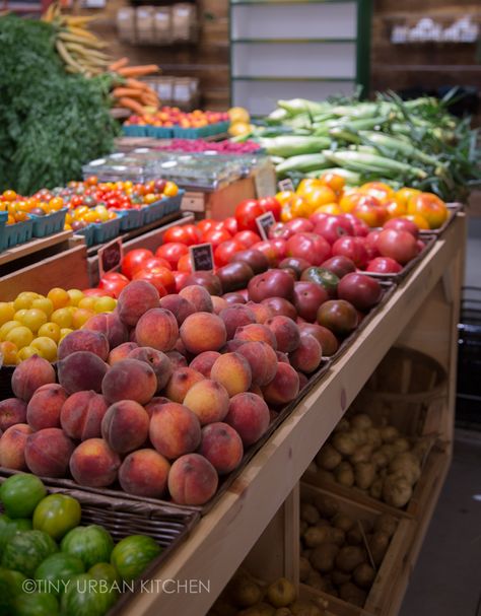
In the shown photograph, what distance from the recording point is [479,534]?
2.68 m

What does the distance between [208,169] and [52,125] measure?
4.05ft

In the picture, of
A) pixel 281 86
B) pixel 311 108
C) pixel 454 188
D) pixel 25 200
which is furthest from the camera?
pixel 281 86

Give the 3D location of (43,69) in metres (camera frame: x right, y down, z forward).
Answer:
(-1.11, -1.35, 4.30)

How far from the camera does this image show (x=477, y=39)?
6672 mm

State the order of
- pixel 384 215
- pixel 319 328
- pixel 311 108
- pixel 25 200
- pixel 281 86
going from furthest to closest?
pixel 281 86
pixel 311 108
pixel 384 215
pixel 25 200
pixel 319 328

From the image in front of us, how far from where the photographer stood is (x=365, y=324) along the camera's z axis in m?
1.91

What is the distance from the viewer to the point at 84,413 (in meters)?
1.20

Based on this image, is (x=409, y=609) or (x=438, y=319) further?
(x=438, y=319)

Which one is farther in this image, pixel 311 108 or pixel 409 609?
pixel 311 108

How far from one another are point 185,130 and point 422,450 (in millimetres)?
2706

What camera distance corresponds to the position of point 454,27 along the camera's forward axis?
6688 mm

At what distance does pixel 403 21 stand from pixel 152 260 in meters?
5.62

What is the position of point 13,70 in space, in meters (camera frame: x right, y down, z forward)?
(-1.24, -1.30, 4.18)

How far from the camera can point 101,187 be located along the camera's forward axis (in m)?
2.96

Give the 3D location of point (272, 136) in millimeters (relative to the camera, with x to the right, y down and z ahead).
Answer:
(183, -981, 4355)

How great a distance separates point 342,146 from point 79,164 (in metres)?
1.38

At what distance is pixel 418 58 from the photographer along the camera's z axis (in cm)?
704

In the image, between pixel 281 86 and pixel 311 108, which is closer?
pixel 311 108

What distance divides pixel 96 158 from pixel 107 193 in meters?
1.30

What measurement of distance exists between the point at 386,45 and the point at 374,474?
5558mm

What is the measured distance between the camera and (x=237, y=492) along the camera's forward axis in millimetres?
1199

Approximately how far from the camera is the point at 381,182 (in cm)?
352
